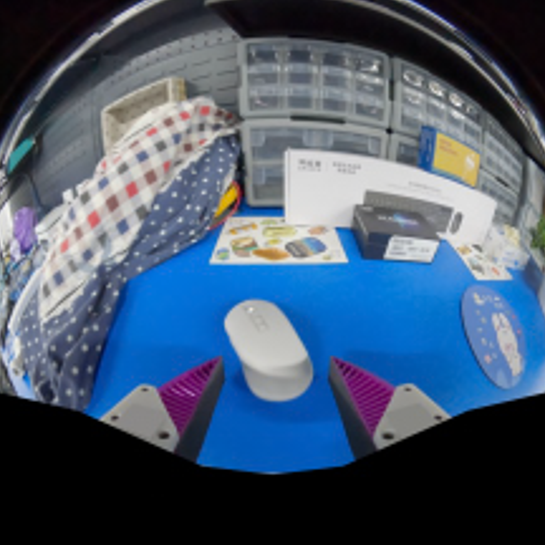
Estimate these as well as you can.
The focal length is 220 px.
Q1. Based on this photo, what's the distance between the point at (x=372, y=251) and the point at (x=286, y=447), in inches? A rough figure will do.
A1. 11

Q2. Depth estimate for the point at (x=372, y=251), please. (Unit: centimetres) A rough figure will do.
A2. 32

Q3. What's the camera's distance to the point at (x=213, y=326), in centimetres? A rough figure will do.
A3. 24

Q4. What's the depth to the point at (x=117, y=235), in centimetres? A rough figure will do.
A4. 26

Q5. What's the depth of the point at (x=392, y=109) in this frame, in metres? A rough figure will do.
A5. 0.28

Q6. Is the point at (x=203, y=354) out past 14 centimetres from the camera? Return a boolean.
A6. true

